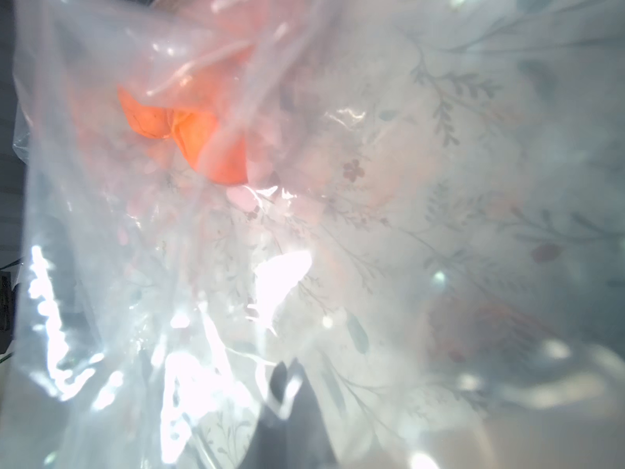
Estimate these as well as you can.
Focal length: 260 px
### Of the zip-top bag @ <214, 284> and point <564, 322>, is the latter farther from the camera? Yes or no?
no

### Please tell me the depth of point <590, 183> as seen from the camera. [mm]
123 mm

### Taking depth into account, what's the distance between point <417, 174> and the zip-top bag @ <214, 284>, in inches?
7.0 in

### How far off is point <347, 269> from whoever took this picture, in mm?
171 mm

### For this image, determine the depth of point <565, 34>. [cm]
13.2 cm

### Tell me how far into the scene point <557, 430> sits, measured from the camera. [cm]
12.1 cm

